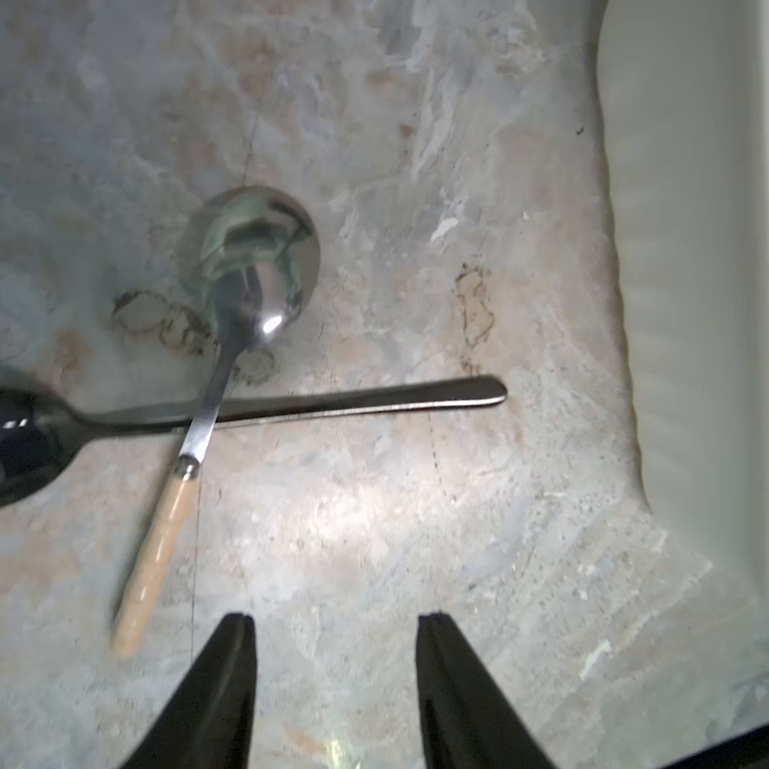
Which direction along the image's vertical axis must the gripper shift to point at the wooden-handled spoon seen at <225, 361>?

up

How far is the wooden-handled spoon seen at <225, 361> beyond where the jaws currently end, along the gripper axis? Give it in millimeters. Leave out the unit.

82

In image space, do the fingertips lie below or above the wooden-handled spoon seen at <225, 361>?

below

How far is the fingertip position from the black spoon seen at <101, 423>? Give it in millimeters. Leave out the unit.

110

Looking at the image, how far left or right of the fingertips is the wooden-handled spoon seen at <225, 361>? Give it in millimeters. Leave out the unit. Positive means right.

-40

